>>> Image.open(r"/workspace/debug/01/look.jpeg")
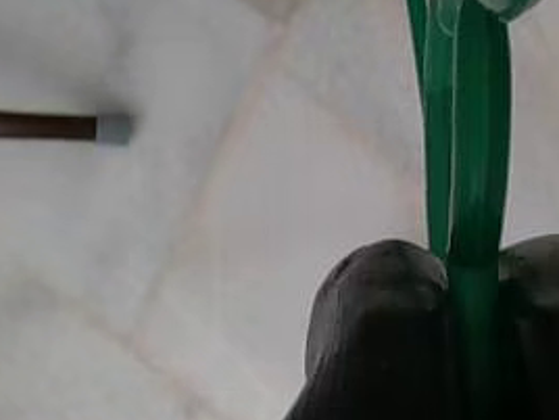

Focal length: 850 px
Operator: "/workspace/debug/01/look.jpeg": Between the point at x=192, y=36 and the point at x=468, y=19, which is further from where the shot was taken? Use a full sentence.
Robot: Depth comparison of the point at x=468, y=19 and the point at x=192, y=36: the farther is the point at x=192, y=36.
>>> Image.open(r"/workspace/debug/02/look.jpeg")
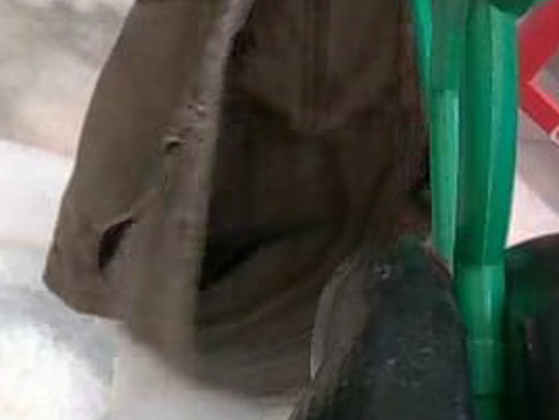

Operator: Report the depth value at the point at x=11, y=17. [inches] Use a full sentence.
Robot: From the lens, the point at x=11, y=17 is about 41.5 inches away.
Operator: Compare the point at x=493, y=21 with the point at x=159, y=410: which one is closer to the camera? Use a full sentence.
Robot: From the camera's viewpoint, the closer of the point at x=493, y=21 and the point at x=159, y=410 is the point at x=493, y=21.
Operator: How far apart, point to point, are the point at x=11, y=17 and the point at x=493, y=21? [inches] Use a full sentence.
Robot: The distance separating the point at x=11, y=17 and the point at x=493, y=21 is roughly 41.6 inches.
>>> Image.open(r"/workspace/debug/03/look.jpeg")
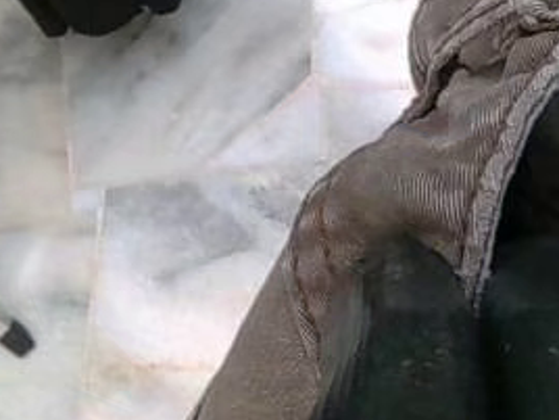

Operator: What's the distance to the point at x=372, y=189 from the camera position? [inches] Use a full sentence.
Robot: The camera sees the point at x=372, y=189 at a depth of 4.1 inches.
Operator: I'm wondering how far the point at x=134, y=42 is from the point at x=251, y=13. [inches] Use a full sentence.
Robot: The segment joining the point at x=251, y=13 and the point at x=134, y=42 has a length of 5.7 inches.
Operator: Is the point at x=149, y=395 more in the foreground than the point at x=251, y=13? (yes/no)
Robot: Yes
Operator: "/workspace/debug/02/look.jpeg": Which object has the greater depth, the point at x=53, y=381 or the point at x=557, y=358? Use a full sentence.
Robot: Comparing the point at x=557, y=358 and the point at x=53, y=381, the more distant object is the point at x=53, y=381.
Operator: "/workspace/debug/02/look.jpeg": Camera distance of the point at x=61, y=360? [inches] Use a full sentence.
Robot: The range from the camera to the point at x=61, y=360 is 33.3 inches.
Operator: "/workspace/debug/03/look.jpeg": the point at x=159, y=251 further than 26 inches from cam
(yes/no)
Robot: Yes
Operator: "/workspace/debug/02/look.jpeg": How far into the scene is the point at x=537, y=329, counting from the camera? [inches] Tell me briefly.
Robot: The point at x=537, y=329 is at a depth of 2.7 inches.
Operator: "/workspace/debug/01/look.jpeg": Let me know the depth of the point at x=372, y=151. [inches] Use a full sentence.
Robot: The camera sees the point at x=372, y=151 at a depth of 24.4 inches.
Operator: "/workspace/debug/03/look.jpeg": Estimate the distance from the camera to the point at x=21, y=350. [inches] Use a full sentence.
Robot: The estimated depth of the point at x=21, y=350 from the camera is 35.6 inches.
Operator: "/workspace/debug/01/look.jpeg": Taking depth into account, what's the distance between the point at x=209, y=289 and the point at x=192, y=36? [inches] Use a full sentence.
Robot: Between the point at x=209, y=289 and the point at x=192, y=36, the distance is 7.8 inches.
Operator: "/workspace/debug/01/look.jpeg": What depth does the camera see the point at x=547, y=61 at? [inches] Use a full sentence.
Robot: Seen from the camera, the point at x=547, y=61 lies at a depth of 22.4 inches.
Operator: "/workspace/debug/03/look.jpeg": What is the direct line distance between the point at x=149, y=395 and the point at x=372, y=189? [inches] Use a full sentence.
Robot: The distance separating the point at x=149, y=395 and the point at x=372, y=189 is roughly 30.6 inches.
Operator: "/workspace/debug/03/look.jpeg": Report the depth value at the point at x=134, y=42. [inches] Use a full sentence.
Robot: The camera is separated from the point at x=134, y=42 by 40.1 inches.
